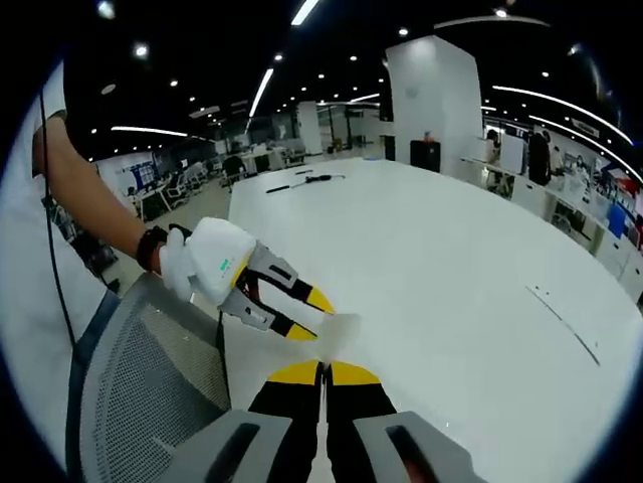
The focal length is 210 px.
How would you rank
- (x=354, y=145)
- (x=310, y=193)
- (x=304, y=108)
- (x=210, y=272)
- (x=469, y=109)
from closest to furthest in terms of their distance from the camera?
(x=210, y=272), (x=310, y=193), (x=469, y=109), (x=304, y=108), (x=354, y=145)

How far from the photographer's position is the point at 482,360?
21.2cm

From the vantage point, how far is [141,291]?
0.729ft

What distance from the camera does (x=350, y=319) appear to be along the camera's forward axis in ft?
1.053

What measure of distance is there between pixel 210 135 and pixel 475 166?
19.631ft

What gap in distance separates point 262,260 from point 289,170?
1.353 metres

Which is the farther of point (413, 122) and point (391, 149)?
point (391, 149)

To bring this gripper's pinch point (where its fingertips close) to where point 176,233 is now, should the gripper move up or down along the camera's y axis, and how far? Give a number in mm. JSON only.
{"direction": "up", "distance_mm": 75}

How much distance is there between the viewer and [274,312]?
0.774ft

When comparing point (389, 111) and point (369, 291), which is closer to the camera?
point (369, 291)

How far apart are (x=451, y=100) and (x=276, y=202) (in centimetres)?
249.0

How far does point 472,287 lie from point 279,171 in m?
1.424

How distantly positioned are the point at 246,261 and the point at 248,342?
186 millimetres

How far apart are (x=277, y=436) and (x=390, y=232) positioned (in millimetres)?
535

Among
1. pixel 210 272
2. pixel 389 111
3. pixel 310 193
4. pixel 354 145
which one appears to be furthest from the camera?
pixel 354 145

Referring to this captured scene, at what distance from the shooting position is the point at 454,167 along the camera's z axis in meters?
2.019

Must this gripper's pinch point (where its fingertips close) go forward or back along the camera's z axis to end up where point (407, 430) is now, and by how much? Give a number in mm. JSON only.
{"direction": "back", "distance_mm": 84}

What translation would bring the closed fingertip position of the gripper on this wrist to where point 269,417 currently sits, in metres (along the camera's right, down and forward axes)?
(-0.028, -0.004, -0.076)

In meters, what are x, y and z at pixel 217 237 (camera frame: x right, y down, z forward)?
(-0.090, -0.016, 0.166)

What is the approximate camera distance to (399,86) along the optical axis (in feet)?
6.689

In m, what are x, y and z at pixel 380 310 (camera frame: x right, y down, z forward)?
(0.094, 0.087, 0.329)

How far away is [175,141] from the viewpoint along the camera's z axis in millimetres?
4039

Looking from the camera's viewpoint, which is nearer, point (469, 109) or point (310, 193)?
point (310, 193)

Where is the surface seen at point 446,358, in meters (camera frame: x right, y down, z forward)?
(0.172, 0.141, 0.234)

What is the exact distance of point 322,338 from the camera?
297 mm

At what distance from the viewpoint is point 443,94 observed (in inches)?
62.05

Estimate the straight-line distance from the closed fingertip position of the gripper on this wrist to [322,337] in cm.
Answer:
18.3
